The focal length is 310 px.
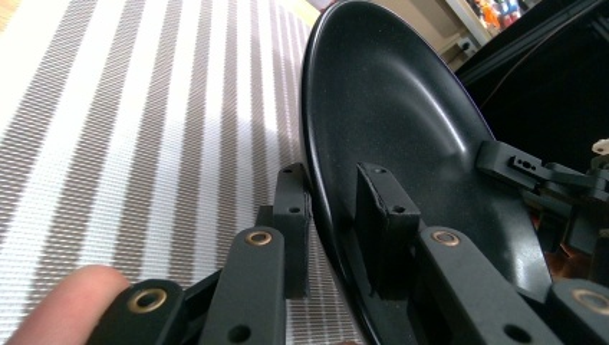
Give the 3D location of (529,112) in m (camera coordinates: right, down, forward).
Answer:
(0.969, -0.253, 1.320)

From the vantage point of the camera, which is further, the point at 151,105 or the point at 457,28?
the point at 457,28

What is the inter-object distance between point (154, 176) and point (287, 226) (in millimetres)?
104

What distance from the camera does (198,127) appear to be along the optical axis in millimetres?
184

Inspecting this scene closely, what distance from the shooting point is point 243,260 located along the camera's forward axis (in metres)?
0.062

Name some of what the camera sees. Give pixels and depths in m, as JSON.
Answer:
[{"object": "plate", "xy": [402, 122], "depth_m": 0.199}]

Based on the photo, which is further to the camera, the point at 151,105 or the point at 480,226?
the point at 480,226

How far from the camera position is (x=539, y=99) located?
1.294 metres

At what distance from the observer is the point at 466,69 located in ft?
4.952

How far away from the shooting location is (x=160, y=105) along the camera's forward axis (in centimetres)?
17.3

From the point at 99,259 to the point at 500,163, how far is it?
23.8 cm

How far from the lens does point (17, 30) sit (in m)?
0.140

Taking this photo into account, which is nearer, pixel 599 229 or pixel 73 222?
pixel 73 222

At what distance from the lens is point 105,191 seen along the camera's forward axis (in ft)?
0.441

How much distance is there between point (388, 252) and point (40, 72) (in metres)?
0.165

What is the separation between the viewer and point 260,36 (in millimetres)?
271

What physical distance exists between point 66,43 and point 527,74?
164.5 cm

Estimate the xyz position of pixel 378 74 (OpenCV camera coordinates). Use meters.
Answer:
(0.047, -0.061, 0.193)
